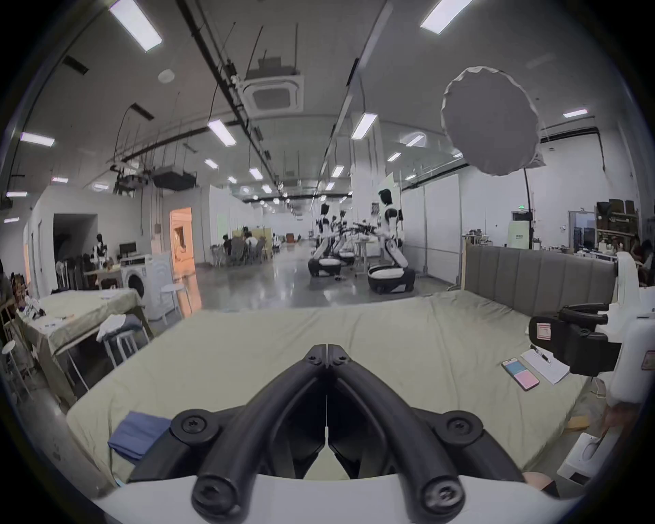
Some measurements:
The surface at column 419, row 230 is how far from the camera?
147.5 inches.
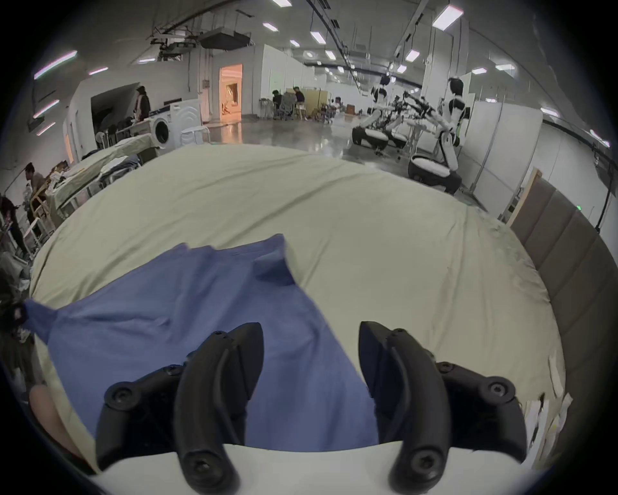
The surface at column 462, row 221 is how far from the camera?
19.0 inches.
